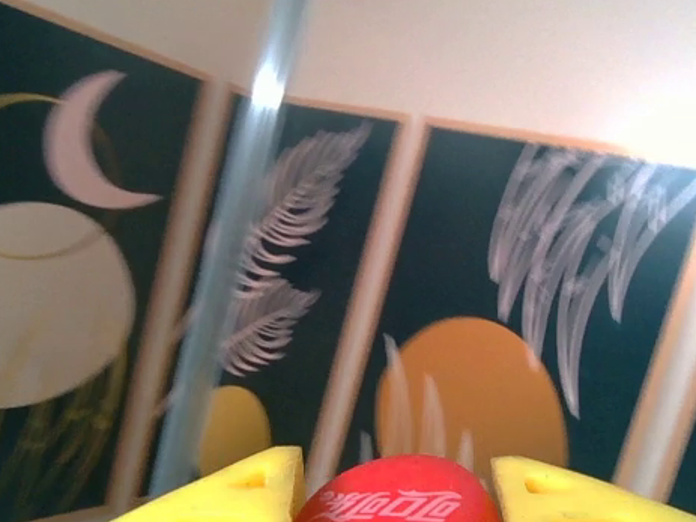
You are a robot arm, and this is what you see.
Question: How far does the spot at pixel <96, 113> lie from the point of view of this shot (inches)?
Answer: 28.2 in

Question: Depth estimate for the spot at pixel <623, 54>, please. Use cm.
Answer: 53.9 cm

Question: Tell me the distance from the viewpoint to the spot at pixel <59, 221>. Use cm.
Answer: 72.0 cm

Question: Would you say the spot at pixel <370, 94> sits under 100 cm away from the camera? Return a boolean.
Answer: True

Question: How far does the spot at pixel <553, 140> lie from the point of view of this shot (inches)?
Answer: 22.7 in

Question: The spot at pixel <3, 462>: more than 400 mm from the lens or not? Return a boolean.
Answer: True

